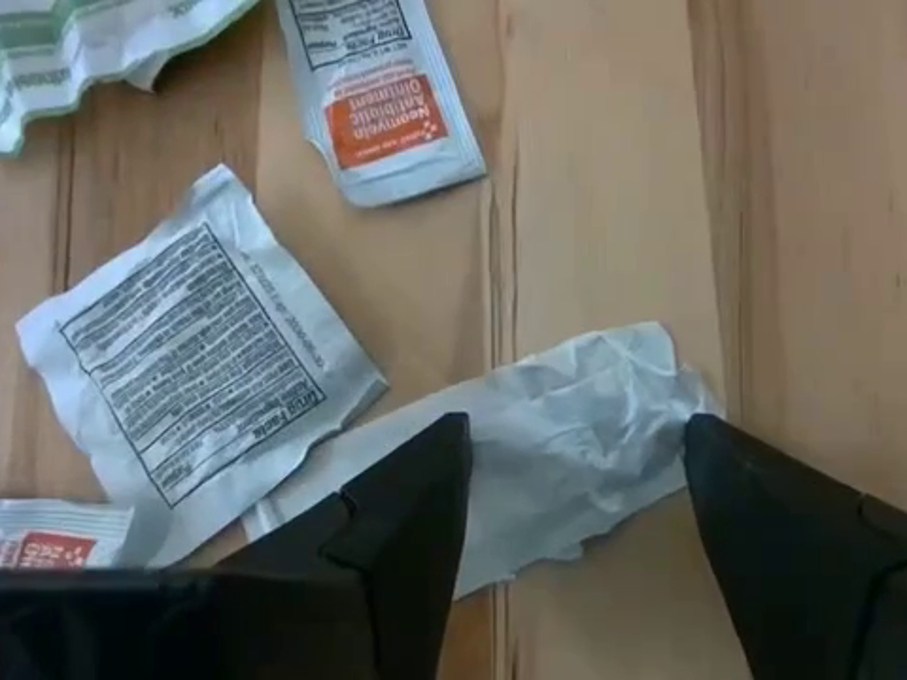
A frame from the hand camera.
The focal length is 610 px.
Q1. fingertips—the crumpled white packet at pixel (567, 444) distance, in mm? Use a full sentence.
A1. Measured at the fingertips, my distance to the crumpled white packet at pixel (567, 444) is 8 millimeters.

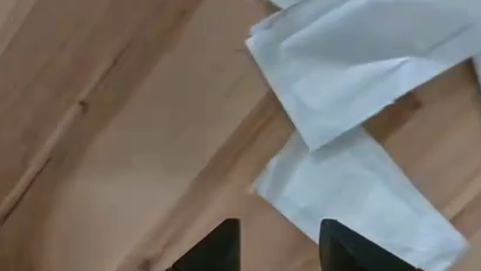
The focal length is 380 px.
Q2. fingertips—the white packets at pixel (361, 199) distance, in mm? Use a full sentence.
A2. Measured at the fingertips, my distance to the white packets at pixel (361, 199) is 40 millimeters.

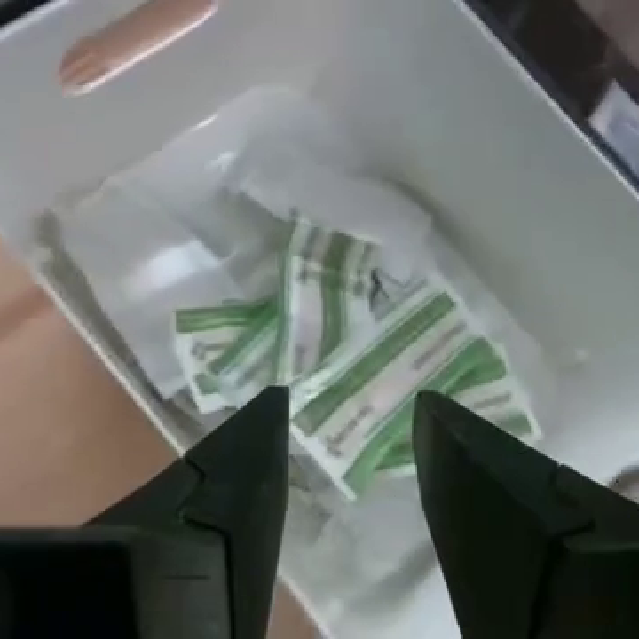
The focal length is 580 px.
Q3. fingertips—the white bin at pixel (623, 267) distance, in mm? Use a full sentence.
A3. Measured at the fingertips, my distance to the white bin at pixel (623, 267) is 110 millimeters.

